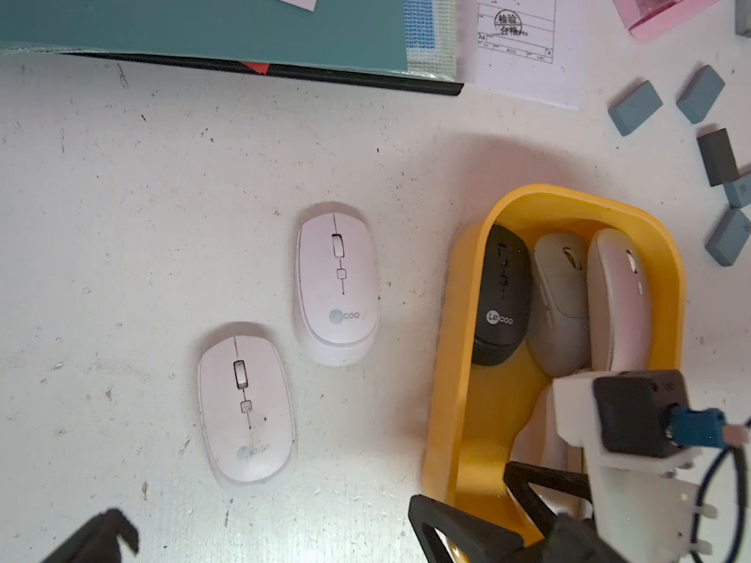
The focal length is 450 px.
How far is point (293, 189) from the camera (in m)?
0.327
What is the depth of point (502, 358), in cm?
33.3
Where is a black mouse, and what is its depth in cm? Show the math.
Pixel: (507, 259)
Endpoints: (496, 365), (513, 233)
Span in pixels = √((513 − 496)² + (365 − 233)²) = 133 px
Real span ≈ 9.3 cm
Depth = focal length × real span / span in pixels = 450 × 9.3 / 133 = 31.5 cm
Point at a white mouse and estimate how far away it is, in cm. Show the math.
Pixel: (337, 276)
Endpoints: (296, 288), (378, 288)
Span in pixels = 378 − 296 = 82 px
Real span ≈ 5.7 cm
Depth = focal length × real span / span in pixels = 450 × 5.7 / 82 = 31.3 cm
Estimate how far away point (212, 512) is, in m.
0.305
